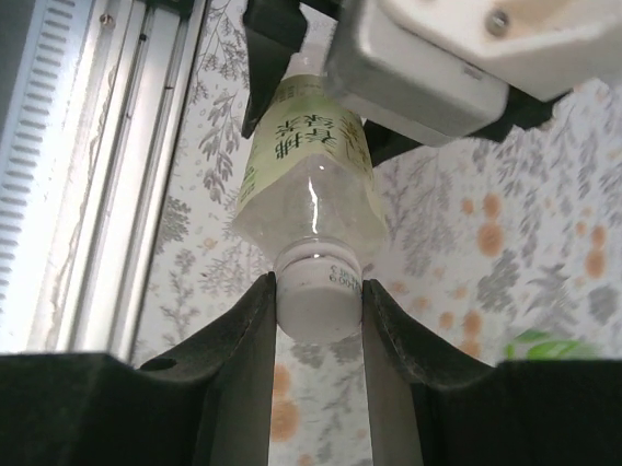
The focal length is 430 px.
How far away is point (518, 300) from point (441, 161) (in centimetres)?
20.9

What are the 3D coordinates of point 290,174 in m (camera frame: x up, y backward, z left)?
(0.024, -0.174, 0.008)

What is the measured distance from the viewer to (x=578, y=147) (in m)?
0.59

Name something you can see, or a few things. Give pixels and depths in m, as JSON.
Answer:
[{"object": "white cap", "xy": [318, 289], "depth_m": 0.129}]

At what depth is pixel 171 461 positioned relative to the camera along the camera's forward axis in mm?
30

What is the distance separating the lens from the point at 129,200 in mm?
389

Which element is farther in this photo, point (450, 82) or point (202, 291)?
point (202, 291)

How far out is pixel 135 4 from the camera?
0.39 metres

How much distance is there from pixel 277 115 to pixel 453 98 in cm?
12.5

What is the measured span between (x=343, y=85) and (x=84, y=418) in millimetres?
89

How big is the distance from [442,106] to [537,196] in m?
0.53

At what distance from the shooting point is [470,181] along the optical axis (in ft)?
1.70

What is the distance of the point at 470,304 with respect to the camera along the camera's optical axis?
1.697 feet

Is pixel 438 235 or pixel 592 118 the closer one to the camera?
pixel 438 235

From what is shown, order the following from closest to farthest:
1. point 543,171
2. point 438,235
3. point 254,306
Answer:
1. point 254,306
2. point 438,235
3. point 543,171

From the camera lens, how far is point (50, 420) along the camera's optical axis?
1.27 inches

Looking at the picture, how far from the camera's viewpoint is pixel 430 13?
90 mm

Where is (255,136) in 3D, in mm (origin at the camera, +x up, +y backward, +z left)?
(49, -220, 28)
